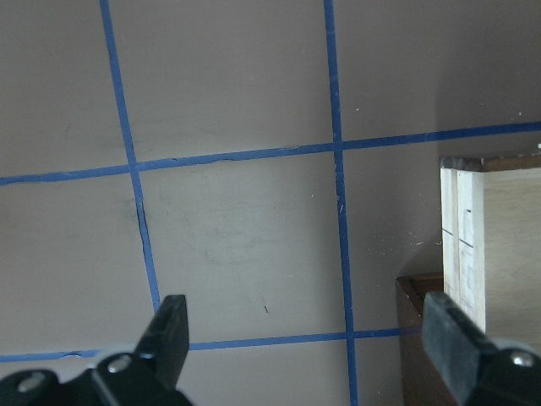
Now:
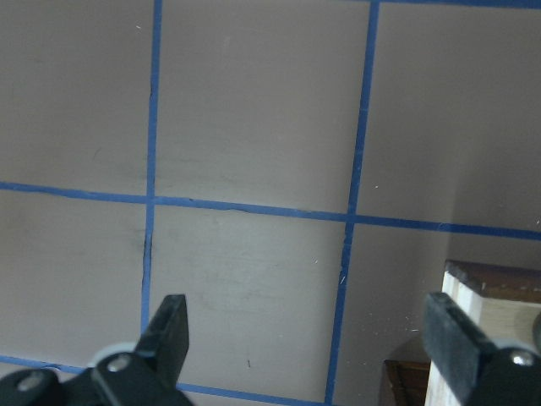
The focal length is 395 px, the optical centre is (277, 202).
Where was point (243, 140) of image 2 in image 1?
[215, 87]
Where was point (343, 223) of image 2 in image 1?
[331, 153]
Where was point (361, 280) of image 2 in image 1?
[359, 205]
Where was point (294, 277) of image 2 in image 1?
[293, 215]
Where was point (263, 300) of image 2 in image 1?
[267, 245]
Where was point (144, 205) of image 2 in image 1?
[129, 174]
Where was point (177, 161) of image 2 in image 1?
[152, 122]
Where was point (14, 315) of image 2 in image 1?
[21, 312]
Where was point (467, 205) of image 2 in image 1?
[449, 109]
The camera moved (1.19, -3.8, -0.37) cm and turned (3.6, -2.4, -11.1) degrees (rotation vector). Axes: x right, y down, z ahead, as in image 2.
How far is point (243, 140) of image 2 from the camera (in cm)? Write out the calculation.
In image 1: (215, 87)
Lens distortion: small
Without the rotation = (215, 87) rotated by (-3.6, 2.4, 11.1) degrees = (253, 106)
Parallax in y = 106 - 140 = -34 px
Pixels from centre = 106 - 202 = -96 px
Depth = (focal length × move down - pixels from centre × move ahead) / parallax = (395 × (-3.8) - (-96) × (-0.37)) / (-34) = (-1501 - 35.52) / (-34) = -1536.52 / (-34) = 45.2 cm
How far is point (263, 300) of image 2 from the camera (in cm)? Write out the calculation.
In image 1: (267, 245)
Lens distortion: small
Without the rotation = (267, 245) rotated by (-3.6, 2.4, 11.1) degrees = (273, 269)
Parallax in y = 269 - 300 = -31 px
Pixels from centre = 269 - 202 = 67 px
Depth = (focal length × move down - pixels from centre × move ahead) / parallax = (395 × (-3.8) - 67 × (-0.37)) / (-31) = (-1501 - (-24.79)) / (-31) = -1476.21 / (-31) = 47.6 cm
